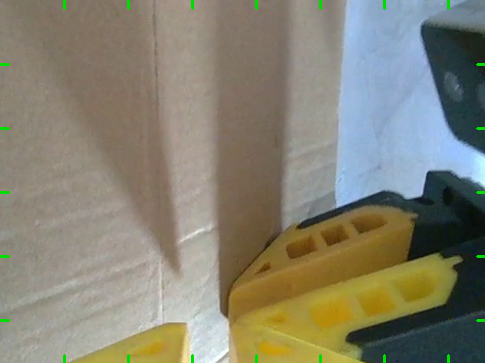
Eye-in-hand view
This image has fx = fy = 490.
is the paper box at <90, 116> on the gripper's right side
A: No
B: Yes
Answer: A
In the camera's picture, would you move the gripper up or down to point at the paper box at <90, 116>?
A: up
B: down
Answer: A
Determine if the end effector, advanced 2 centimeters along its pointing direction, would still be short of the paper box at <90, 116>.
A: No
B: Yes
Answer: B
